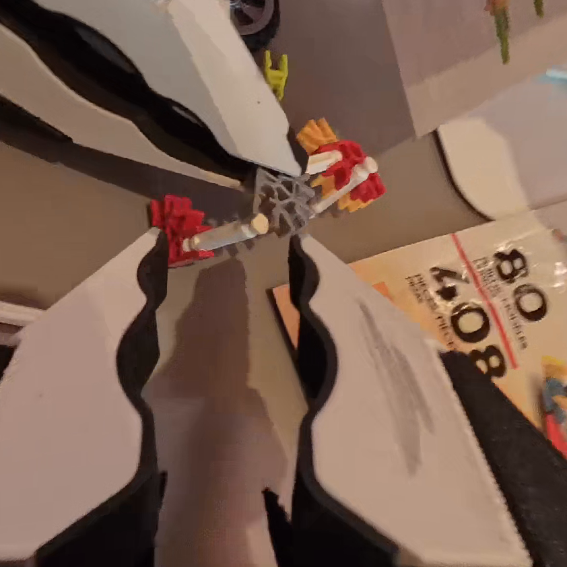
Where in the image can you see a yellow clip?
(277, 73)

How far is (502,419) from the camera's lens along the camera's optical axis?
0.275 ft

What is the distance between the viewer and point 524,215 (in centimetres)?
25.0

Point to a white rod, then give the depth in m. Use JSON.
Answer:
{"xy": [221, 234], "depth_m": 0.165}

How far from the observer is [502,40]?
0.564ft

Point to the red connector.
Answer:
(176, 220)

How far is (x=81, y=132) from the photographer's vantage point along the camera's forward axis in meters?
0.16

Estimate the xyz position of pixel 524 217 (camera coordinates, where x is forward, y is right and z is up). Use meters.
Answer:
(0.249, 0.104, 0.029)

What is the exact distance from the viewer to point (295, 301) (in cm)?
13.7

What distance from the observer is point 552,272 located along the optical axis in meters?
0.25

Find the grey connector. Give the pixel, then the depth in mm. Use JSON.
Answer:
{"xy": [281, 203], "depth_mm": 163}

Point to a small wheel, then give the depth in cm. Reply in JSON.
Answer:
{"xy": [256, 3], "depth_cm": 23.0}

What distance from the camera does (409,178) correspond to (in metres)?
0.24

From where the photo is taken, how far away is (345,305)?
0.353 feet
